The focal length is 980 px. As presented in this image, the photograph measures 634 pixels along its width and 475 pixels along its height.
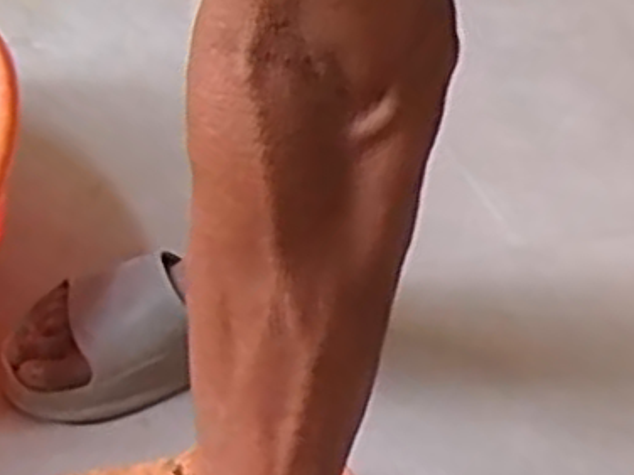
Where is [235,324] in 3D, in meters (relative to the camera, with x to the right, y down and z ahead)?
(-0.027, 0.028, 0.319)

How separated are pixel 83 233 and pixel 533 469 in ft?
1.358

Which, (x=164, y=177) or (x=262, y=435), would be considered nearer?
(x=262, y=435)

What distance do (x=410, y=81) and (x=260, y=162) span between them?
0.164ft

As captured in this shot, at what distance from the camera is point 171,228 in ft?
2.984

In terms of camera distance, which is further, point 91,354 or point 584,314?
point 584,314

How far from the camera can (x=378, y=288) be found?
329 millimetres

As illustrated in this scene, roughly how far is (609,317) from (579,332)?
4.1 cm

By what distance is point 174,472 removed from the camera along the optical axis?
570 millimetres

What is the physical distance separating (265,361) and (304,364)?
1.3 cm

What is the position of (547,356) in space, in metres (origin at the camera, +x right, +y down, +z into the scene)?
(0.187, 0.098, 0.864)

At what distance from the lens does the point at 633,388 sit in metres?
0.862

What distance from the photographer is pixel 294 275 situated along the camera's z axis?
30.8 cm

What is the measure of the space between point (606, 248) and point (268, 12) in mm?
759

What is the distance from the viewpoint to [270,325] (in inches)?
12.44

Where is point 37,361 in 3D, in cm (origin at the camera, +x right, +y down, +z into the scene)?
(-20.0, 9.0, 68.5)

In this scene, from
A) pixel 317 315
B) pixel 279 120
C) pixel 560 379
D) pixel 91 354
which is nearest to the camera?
pixel 279 120

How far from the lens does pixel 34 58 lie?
97.5cm

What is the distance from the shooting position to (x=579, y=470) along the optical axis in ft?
2.572

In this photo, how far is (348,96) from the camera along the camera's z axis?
294 millimetres

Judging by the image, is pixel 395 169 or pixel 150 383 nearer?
pixel 395 169

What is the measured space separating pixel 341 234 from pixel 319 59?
0.185ft

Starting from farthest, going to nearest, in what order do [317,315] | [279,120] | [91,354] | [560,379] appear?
1. [560,379]
2. [91,354]
3. [317,315]
4. [279,120]
